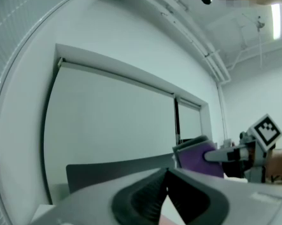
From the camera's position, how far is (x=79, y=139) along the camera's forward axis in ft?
2.290

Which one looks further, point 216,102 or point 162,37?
point 216,102

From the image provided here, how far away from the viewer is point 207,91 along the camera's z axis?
1.858 m

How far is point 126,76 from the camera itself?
1.051m

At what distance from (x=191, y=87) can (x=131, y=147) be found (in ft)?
4.351

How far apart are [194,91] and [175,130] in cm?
78.7

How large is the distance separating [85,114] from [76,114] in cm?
7.0

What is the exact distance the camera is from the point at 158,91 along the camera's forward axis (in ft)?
4.079

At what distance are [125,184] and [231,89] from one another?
3700 mm

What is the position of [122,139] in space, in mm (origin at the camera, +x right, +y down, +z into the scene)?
(-178, 237, 866)

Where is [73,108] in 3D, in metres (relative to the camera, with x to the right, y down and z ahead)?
(-0.542, -0.035, 0.728)

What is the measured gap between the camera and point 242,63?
1.907m

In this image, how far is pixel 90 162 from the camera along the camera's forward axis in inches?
26.83

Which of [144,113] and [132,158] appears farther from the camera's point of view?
[144,113]

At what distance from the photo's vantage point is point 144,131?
100.2 centimetres

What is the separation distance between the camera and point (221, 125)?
1.995 meters

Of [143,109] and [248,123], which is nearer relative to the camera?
[143,109]
